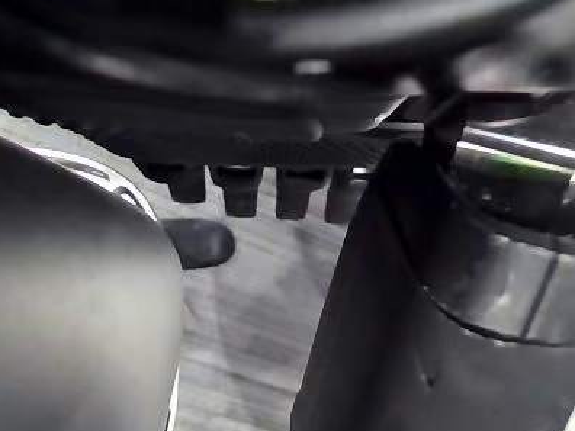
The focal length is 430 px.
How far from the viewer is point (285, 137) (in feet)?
0.22

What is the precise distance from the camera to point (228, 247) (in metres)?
0.60

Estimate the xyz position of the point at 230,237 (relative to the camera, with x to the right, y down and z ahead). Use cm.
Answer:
(-7.9, 3.1, 59.7)

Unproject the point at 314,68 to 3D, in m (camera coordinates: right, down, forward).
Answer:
(0.003, -0.016, 0.052)

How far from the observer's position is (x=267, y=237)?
0.63 metres

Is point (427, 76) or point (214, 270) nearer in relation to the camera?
point (427, 76)

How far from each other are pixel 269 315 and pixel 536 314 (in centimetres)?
60.1

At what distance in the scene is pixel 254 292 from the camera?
0.63m

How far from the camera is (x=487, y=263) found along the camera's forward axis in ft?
0.16

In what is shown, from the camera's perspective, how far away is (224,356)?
61.6cm

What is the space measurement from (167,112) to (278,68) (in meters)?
0.02

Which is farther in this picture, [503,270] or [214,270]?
[214,270]

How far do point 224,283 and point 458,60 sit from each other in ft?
1.93

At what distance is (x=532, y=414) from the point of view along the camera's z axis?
0.05 metres

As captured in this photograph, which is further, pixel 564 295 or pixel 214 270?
pixel 214 270

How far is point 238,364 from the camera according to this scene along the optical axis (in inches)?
24.43

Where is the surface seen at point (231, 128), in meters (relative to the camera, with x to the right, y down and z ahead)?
(-0.008, -0.012, 0.065)

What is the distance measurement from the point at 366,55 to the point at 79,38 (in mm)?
32

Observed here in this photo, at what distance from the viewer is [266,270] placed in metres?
0.63

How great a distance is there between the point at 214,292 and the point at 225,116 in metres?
0.58

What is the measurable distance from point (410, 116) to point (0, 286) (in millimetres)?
95
